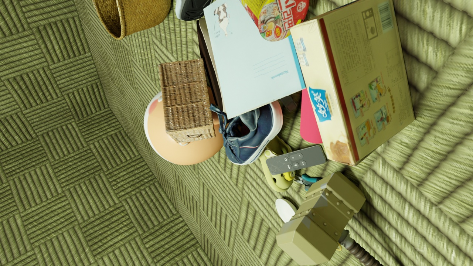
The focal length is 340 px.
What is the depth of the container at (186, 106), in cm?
86.7
